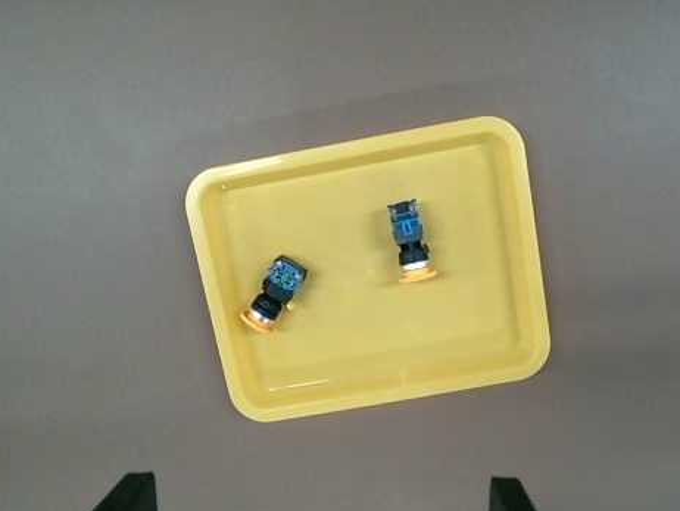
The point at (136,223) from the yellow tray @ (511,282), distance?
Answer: The direct distance between the point at (136,223) and the yellow tray @ (511,282) works out to 39.4 cm.
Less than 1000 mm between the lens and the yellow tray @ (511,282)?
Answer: Yes
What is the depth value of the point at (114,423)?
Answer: The estimated depth of the point at (114,423) from the camera is 63.2 cm.
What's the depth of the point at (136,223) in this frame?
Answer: The z-distance from the camera to the point at (136,223) is 60.2 cm.
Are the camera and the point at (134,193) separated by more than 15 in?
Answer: Yes
